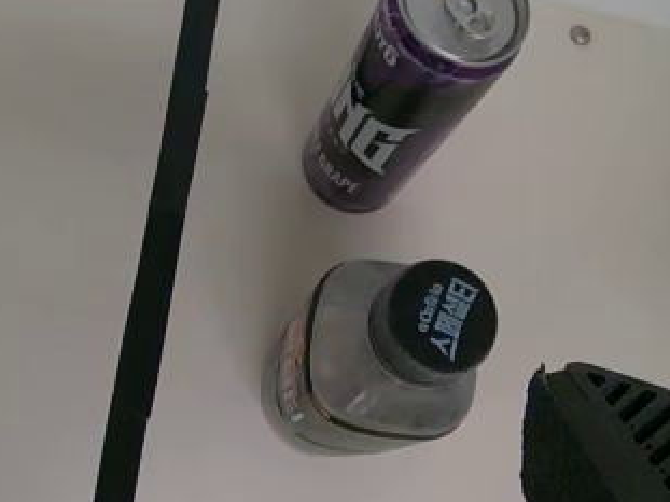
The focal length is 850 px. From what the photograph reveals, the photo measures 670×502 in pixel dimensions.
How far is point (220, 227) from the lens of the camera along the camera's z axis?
17.33 inches

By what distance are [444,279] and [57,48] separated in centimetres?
27.4

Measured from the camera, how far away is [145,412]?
0.40 meters

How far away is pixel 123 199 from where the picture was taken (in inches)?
16.99

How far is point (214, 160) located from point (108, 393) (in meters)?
0.14

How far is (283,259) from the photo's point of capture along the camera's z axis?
1.455 feet

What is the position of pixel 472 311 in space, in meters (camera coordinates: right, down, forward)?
(0.045, 0.020, 0.278)

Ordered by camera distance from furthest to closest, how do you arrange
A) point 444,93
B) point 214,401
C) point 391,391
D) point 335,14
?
point 335,14, point 214,401, point 444,93, point 391,391

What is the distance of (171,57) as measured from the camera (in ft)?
1.52

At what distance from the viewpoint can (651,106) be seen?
1.770ft

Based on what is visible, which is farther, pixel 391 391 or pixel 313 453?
pixel 313 453

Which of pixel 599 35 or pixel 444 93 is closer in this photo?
pixel 444 93

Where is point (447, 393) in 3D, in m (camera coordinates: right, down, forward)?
(0.040, 0.051, 0.301)

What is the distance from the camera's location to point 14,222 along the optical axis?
0.41 meters

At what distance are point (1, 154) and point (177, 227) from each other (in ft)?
0.31

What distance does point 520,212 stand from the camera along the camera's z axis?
49.1cm

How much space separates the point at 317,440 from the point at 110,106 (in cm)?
21.2

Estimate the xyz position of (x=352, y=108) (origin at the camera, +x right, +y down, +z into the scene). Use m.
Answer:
(0.007, -0.062, 0.382)

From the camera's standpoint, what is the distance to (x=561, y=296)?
48.0 centimetres

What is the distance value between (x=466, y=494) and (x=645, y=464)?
0.36 metres

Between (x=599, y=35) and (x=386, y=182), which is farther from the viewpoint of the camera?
(x=599, y=35)

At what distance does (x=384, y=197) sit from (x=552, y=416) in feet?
1.15

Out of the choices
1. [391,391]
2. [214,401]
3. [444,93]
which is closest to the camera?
[391,391]
